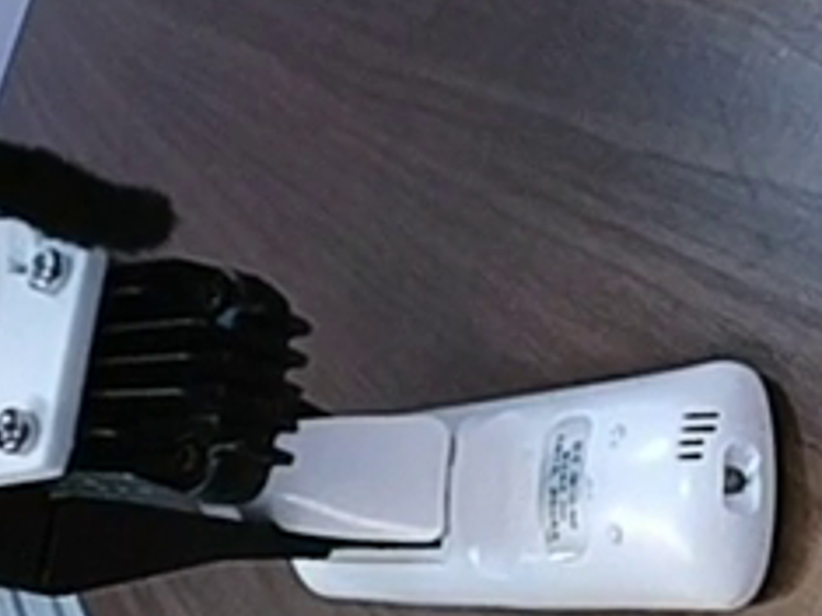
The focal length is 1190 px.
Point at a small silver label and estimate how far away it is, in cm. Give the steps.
Location: (568, 442)
Endpoints: (564, 421), (564, 554)
Size in the image = 554 - 421 = 133 px
Physical size ~ 2.6 cm
Depth = focal length * physical size / size in the image = 1190 * 2.6 / 133 = 23.3 cm
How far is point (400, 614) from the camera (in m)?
0.280
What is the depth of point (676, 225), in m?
0.238
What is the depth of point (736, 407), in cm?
20.0
